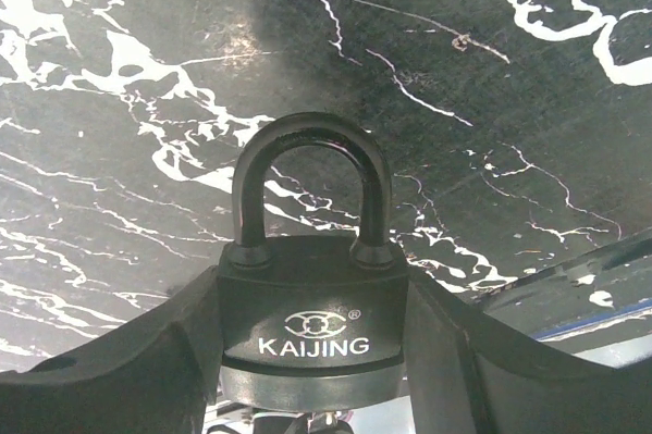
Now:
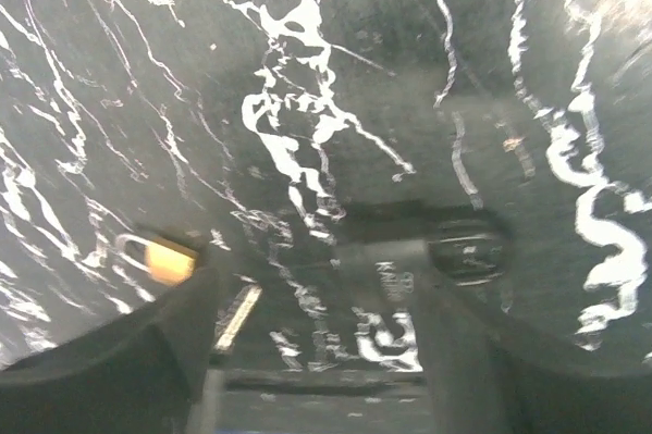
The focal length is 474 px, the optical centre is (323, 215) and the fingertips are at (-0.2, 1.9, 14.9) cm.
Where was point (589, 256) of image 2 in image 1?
[647, 100]
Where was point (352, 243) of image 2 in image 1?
[357, 219]
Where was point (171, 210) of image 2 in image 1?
[184, 269]
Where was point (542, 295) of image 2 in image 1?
[611, 162]
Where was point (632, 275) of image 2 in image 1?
out of view
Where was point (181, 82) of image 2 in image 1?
[88, 177]
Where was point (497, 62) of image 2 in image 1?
out of view
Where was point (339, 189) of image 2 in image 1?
[307, 184]
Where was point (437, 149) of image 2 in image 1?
[379, 95]
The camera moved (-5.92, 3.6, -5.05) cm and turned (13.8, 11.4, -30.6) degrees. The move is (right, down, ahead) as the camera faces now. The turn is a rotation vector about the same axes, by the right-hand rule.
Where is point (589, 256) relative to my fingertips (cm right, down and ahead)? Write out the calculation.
Match in image 1: (647, 100)
Lens distortion: small
Without the rotation = (647, 100) rotated by (-13.8, -11.4, 30.6) degrees = (513, 357)
Shift in y = 357 − 256 = 101 px
Pixels from centre = 357 − 215 = 142 px
Depth = (focal length × move down − pixels from centre × move ahead) ÷ shift = (474 × 3.6 − 142 × (-5.05)) ÷ 101 = (1706.4 − (-717.1)) ÷ 101 = 2423.5 ÷ 101 = 24.0 cm
Right of the camera ≈ 13.6 cm
Down from the camera ≈ 2.1 cm
From the fingertips = (right, down, depth) − fingertips = (13.6, 2.1, 24.0) − (-0.2, 1.9, 14.9) = (13.8, 0.2, 9.1) cm
Between the fingers? no
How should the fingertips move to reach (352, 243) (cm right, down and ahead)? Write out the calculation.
Match in image 1: (357, 219)
Lens distortion: small
Without the rotation = (357, 219) rotated by (-13.8, -11.4, 30.6) degrees = (228, 323)
Shift in x = 228 − 352 = -124 px
Pixels from centre = 228 − 323 = -95 px
Depth = (focal length × move right − pixels from centre × move ahead) ÷ shift = (474 × (-5.92) − (-95) × (-5.05)) ÷ (-124) = (-2806.08 − 479.75) ÷ (-124) = -3285.83 ÷ (-124) = 26.5 cm
Right of the camera = (x − centre x) × depth ÷ focal length = (352 − 323) × 26.5 ÷ 474 = 1.6 cm
Down from the camera = (y − centre y) × depth ÷ focal length = (243 − 215) × 26.5 ÷ 474 = 1.6 cm
From the fingertips = (right, down, depth) − fingertips = (1.6, 1.6, 26.5) − (-0.2, 1.9, 14.9) = (1.8, -0.3, 11.6) cm
Between the fingers? no
